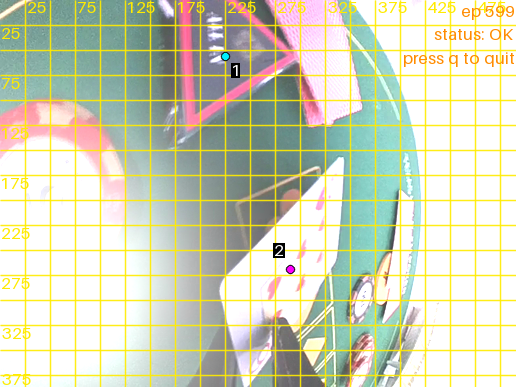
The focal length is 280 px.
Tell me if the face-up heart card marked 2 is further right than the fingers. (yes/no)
yes

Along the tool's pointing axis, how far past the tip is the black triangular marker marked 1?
3.3 centimetres

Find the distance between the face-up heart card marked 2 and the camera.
9.7 centimetres

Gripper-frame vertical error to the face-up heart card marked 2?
up by 2.0 centimetres

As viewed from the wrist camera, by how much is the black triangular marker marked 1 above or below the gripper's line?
up by 9.1 centimetres

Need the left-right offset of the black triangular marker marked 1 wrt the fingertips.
left by 0.9 centimetres

